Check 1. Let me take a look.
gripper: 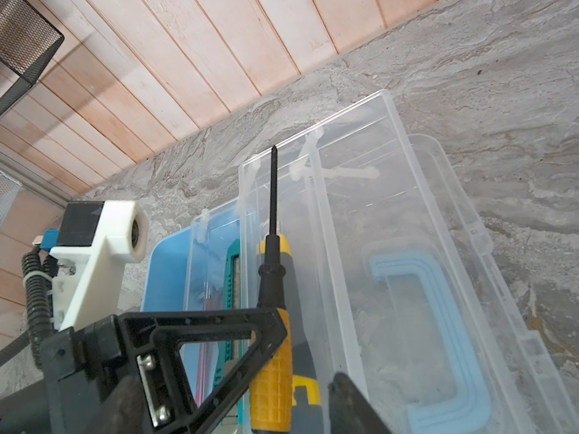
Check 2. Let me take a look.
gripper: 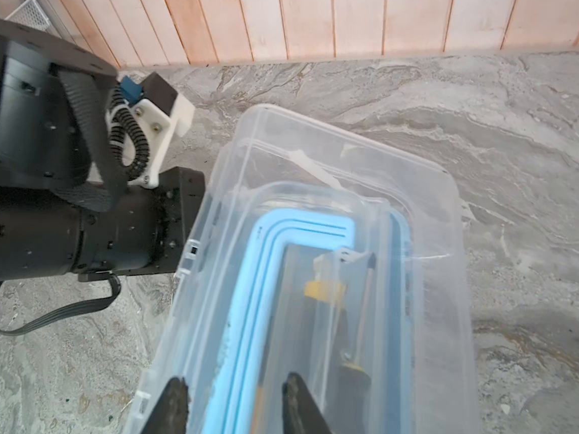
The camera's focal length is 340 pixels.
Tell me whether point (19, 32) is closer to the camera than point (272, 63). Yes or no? Yes
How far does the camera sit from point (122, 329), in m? About 0.344 metres
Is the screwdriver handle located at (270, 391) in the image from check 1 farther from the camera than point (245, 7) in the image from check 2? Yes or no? No
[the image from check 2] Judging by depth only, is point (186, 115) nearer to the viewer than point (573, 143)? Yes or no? Yes
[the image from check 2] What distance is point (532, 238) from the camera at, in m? About 0.335 metres
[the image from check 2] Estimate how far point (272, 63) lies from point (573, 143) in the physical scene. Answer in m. About 0.403 metres
